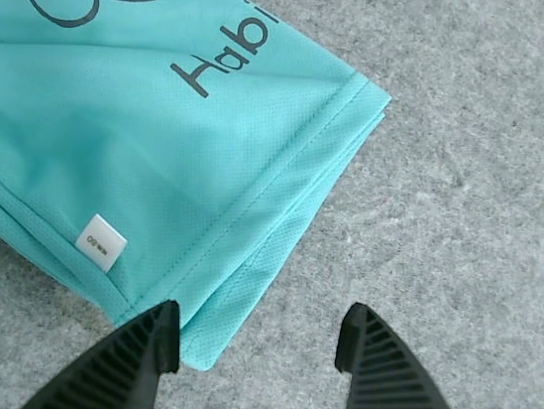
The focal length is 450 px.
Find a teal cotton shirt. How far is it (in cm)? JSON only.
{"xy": [183, 119], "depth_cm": 17.2}
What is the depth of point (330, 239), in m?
0.196
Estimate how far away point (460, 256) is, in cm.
20.6
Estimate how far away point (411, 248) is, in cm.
20.3
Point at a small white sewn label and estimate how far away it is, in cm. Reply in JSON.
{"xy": [100, 241], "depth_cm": 16.6}
